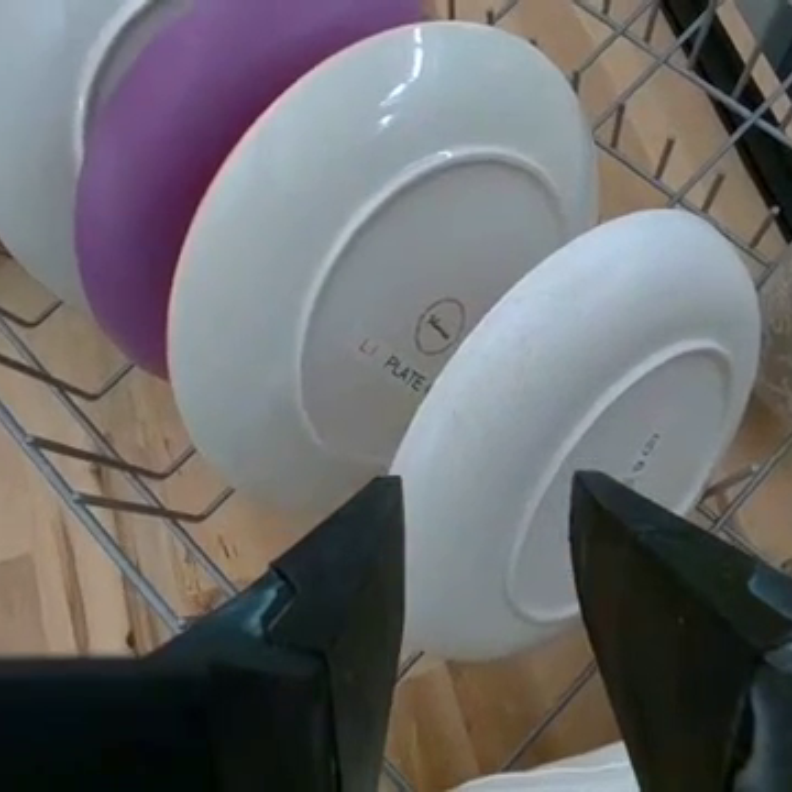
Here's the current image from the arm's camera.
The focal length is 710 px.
Operator: In the picture, does the path from the purple plate at (221,62) to the small white plate at (405,183) go down or up?
Robot: down
Operator: right or left: where does the small white plate at (405,183) have to go to get to the purple plate at (221,62)?
Robot: left
